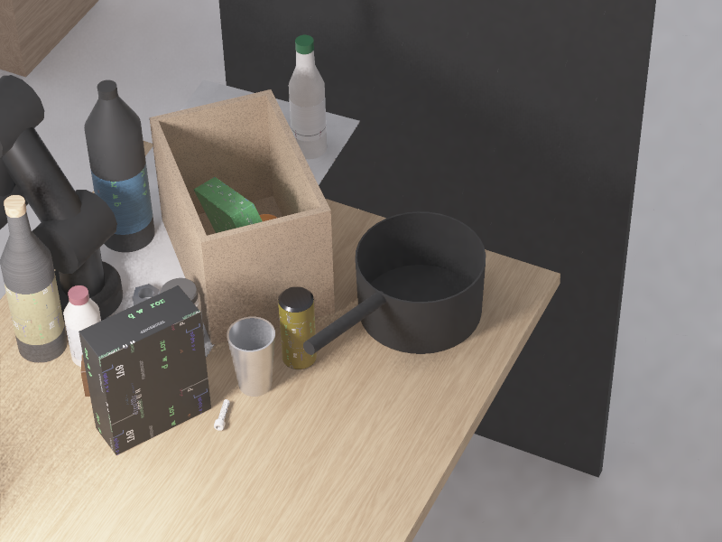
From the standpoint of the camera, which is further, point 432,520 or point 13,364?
point 432,520

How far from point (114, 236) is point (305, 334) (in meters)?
0.41

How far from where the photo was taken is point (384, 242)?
2979mm

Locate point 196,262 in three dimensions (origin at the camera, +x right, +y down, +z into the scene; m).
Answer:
(-0.249, -0.013, 2.863)

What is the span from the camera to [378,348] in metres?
2.91

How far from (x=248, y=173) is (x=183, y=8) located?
77.28 inches

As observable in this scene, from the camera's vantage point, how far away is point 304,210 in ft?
9.63

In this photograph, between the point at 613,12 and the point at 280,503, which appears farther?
the point at 613,12

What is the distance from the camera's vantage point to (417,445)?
2.77 meters

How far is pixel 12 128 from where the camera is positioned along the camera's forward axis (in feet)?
9.09

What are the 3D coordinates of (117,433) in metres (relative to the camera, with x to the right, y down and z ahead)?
(-0.352, 0.235, 2.740)

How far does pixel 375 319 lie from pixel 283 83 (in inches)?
29.68

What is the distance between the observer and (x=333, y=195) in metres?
3.63

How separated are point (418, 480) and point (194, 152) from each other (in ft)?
2.21

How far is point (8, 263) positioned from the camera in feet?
9.09

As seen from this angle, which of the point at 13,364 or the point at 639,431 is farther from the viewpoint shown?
the point at 639,431

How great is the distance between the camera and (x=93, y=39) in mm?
4885
